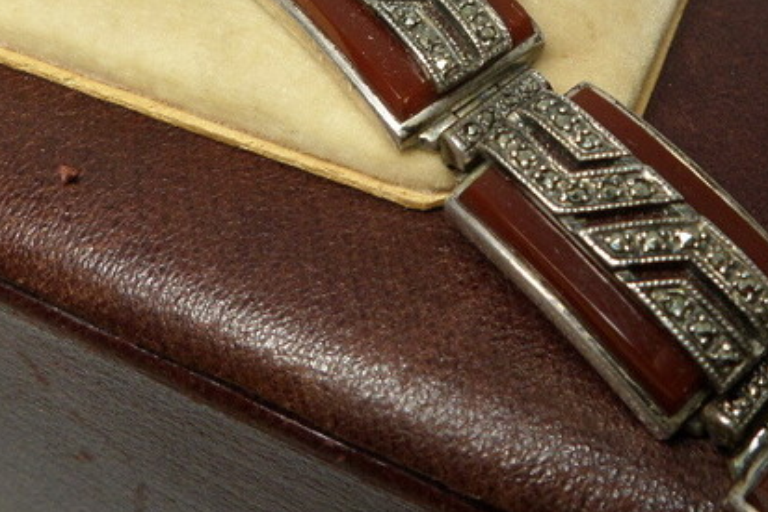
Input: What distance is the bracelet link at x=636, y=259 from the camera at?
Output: 8.4 centimetres.
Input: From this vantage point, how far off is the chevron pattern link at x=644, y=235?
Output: 8.5 centimetres.
